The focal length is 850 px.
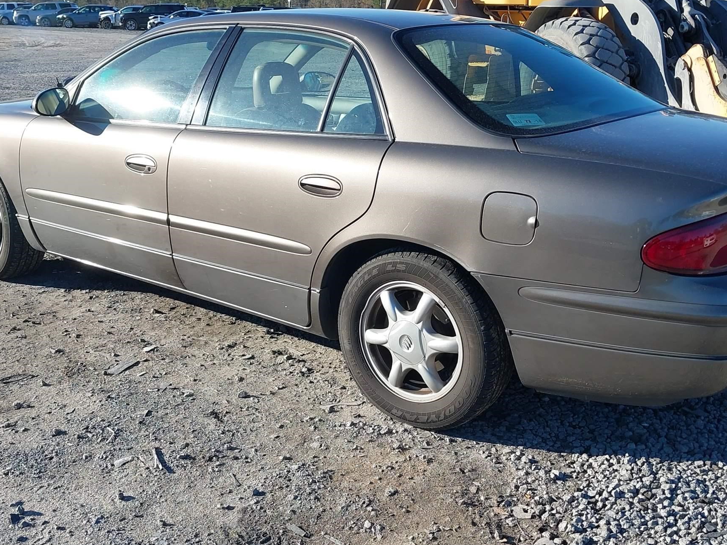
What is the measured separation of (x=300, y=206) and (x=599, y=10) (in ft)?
18.8

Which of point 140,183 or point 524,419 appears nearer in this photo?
point 524,419

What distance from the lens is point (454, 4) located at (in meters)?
9.53

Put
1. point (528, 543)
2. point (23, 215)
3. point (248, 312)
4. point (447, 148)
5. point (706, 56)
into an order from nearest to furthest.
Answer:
1. point (528, 543)
2. point (447, 148)
3. point (248, 312)
4. point (23, 215)
5. point (706, 56)

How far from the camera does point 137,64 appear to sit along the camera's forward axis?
4.54m

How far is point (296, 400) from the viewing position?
3.71 m

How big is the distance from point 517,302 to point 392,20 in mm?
1556

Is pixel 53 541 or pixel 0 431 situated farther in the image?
pixel 0 431

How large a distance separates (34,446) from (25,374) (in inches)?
28.3

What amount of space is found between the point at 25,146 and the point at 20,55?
24.4 m

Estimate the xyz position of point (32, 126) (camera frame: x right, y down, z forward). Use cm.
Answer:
(-188, -83, 485)

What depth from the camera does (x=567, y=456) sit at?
3216 mm

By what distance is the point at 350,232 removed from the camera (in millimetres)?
3431

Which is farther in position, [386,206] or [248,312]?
[248,312]

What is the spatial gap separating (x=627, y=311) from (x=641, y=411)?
2.91 feet

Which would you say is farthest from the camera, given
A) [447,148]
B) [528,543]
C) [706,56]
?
[706,56]

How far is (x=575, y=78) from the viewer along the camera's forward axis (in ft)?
12.7

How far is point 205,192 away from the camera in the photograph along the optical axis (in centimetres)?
394

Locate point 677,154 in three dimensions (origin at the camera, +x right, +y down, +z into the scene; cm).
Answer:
(114, -43, 302)

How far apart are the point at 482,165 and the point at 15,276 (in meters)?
3.37

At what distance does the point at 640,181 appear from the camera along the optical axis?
2.87 meters

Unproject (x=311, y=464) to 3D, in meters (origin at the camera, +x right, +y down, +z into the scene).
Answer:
(-0.20, 0.72, 3.20)

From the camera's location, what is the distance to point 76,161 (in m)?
4.54
